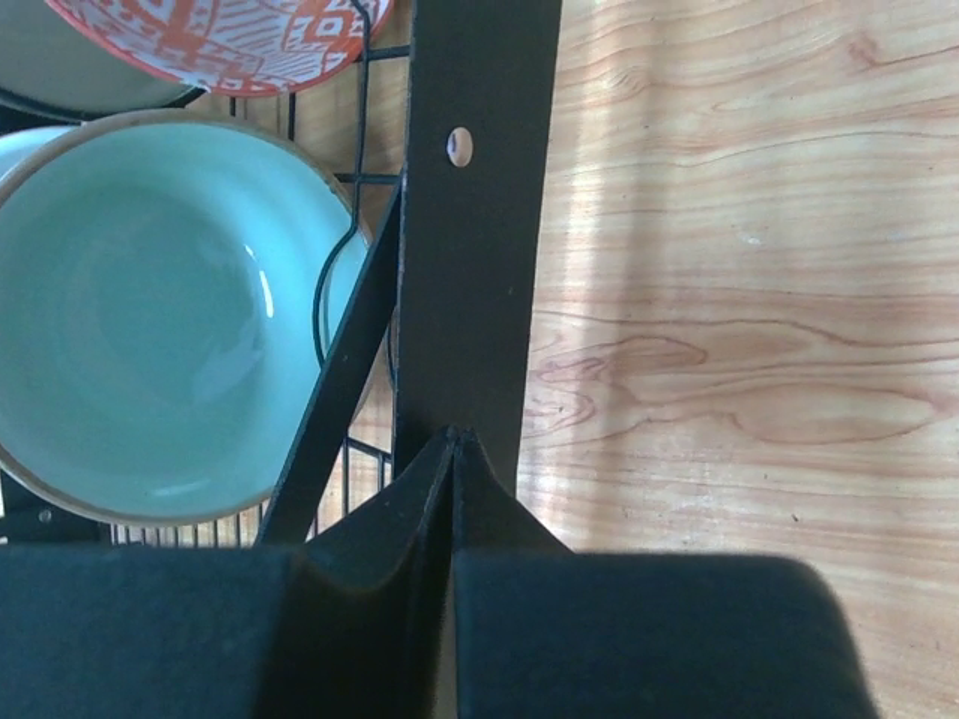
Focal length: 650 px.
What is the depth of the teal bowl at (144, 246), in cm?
19.7
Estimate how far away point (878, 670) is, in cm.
15.5
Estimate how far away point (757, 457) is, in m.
0.166
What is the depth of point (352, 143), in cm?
24.0
